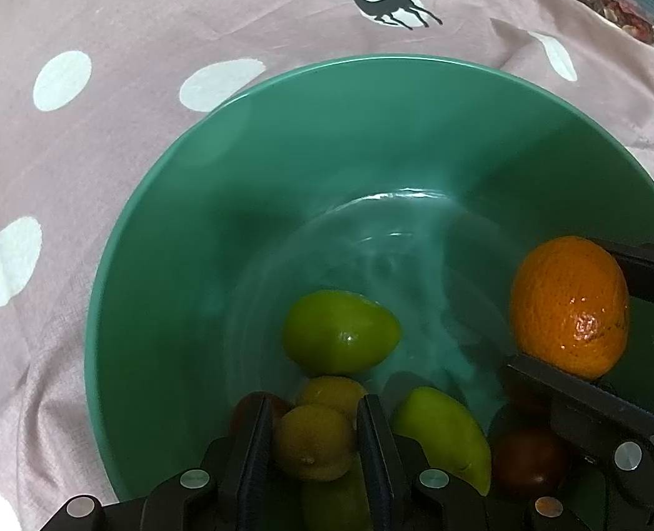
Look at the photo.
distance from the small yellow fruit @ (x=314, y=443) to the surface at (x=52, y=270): 20 cm
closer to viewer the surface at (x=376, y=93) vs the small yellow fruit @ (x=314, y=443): The small yellow fruit @ (x=314, y=443)
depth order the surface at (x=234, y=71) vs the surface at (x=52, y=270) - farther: The surface at (x=234, y=71)
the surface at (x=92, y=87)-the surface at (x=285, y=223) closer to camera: The surface at (x=285, y=223)
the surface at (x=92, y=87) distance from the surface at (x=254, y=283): 27 cm
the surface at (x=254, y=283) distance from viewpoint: 17 cm
